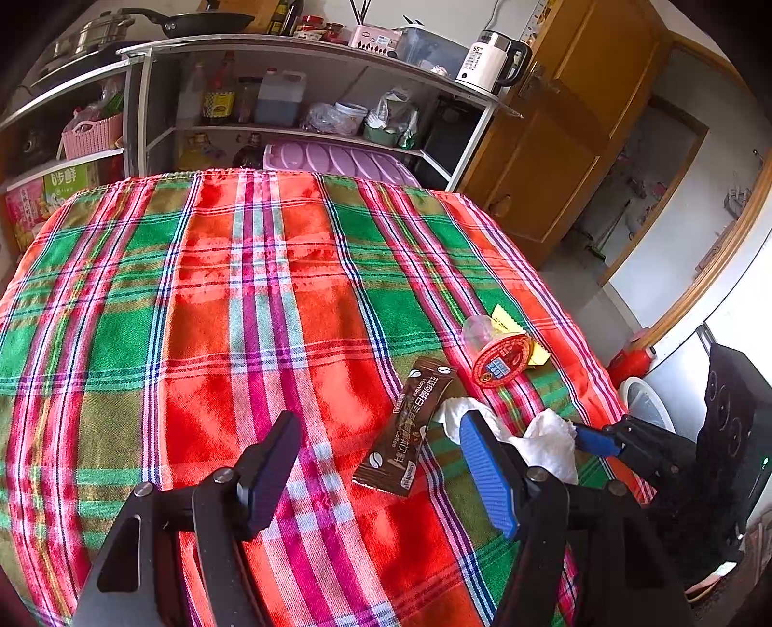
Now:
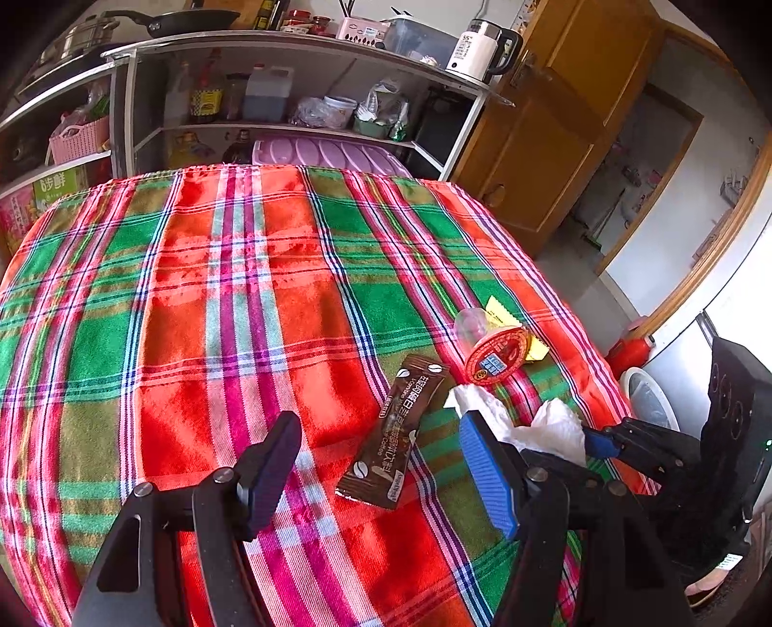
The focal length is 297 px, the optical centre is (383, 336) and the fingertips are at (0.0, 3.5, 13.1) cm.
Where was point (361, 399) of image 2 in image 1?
[376, 396]
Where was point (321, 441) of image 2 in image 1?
[338, 433]
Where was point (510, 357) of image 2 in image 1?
[514, 362]
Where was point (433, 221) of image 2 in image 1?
[442, 231]
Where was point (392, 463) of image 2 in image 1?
[405, 455]
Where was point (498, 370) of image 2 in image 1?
[502, 374]
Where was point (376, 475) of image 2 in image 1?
[390, 465]
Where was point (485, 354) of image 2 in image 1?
[491, 358]
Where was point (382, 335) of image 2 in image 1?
[395, 338]
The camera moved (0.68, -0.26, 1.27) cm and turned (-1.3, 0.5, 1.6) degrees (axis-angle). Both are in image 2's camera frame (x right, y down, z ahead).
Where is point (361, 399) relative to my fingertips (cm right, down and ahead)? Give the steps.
In image 1: (376, 396)
Lens distortion: small
Corrected for the turn = (376, 396) rotated by (1.3, -0.5, -1.6) degrees = (375, 389)
Disparity in x = 375 - 361 = 14 px
Pixels from centre = 375 - 383 = -8 px
Depth = (focal length * move right - pixels from centre * move ahead) / disparity = (297 * 0.68 - (-8) * 1.27) / 14 = (201.96 - (-10.16)) / 14 = 212.12 / 14 = 15.2 cm
Right of the camera = (x - centre x) * depth / focal length = (361 - 383) * 15.2 / 297 = -1.1 cm
Down from the camera = (y - centre y) * depth / focal length = (399 - 336) * 15.2 / 297 = 3.2 cm
From the fingertips = (right, down, depth) - fingertips = (-1.1, 3.2, 15.2) - (0.0, 3.5, 13.1) = (-1.1, -0.3, 2.1) cm
Would the fingertips close on that exact spot? no
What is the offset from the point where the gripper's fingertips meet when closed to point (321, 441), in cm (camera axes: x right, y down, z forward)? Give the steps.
In image 1: (338, 433)
Lens distortion: too large to triangulate
Depth by eye ≈ 12.9 cm
Right of the camera ≈ -2.9 cm
Down from the camera ≈ 4.8 cm
From the fingertips = (right, down, depth) - fingertips = (-2.9, 4.8, 12.9) - (0.0, 3.5, 13.1) = (-2.9, 1.3, -0.2) cm
Would the fingertips close on that exact spot? maybe
